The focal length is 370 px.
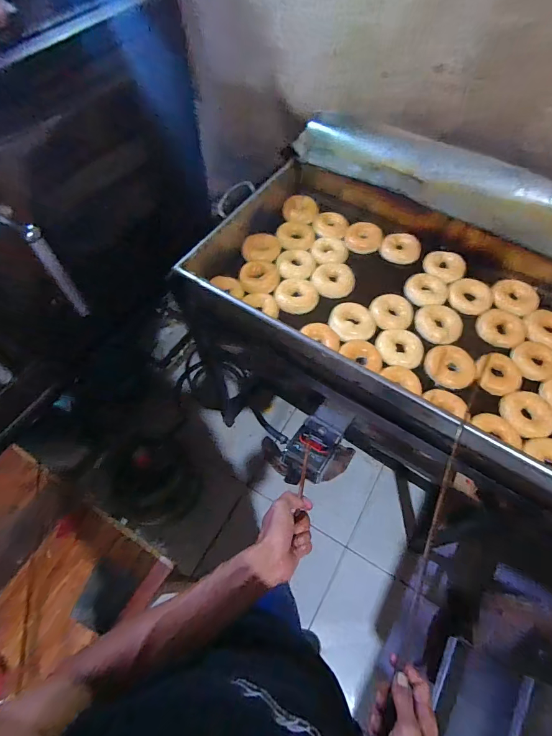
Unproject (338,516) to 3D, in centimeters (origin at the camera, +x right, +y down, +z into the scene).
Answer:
(22.2, 52.9, 132.8)

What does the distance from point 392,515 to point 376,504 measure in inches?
2.44

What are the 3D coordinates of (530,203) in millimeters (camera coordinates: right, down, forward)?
(559, -361, 821)

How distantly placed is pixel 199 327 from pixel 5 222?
0.816 meters

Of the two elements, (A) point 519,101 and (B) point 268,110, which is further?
(B) point 268,110

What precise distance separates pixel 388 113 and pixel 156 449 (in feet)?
3.294

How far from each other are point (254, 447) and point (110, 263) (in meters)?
0.855

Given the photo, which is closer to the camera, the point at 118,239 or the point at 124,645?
the point at 124,645

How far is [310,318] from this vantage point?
32.25 inches

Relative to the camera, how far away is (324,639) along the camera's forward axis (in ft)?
3.847

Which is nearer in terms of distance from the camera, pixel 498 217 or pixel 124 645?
pixel 124 645

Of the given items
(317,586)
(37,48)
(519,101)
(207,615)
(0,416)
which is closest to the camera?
(207,615)

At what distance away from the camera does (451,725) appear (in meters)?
0.927

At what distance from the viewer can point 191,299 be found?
1.374 m

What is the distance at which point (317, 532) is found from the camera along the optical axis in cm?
131.1

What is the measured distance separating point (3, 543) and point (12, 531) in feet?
0.079

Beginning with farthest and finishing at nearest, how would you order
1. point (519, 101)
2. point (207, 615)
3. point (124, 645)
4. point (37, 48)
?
point (519, 101) → point (37, 48) → point (207, 615) → point (124, 645)

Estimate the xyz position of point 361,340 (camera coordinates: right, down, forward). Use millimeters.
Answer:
(177, -56, 775)

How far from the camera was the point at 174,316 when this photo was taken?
1.436 m

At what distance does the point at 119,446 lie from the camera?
131.1 centimetres

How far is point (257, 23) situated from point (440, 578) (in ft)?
5.368

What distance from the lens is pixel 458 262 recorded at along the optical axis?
868mm

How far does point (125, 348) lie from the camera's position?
118.0 centimetres
